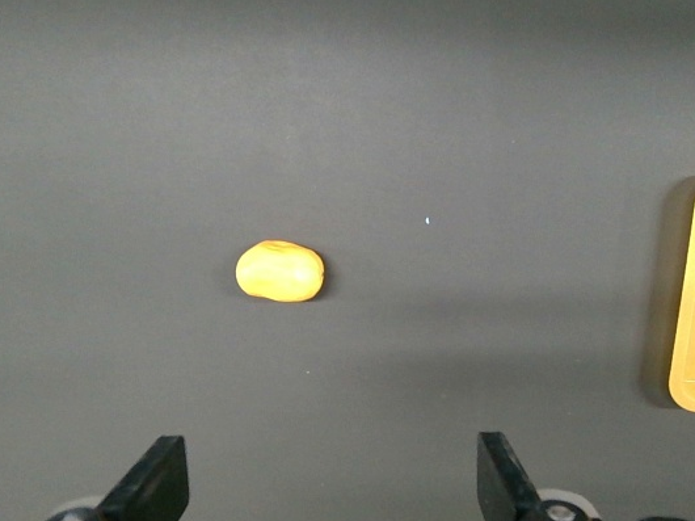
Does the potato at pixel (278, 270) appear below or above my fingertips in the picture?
above
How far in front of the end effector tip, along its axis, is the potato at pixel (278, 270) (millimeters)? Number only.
354
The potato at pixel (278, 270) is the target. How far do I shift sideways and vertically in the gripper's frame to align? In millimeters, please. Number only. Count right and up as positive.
[-78, 36]
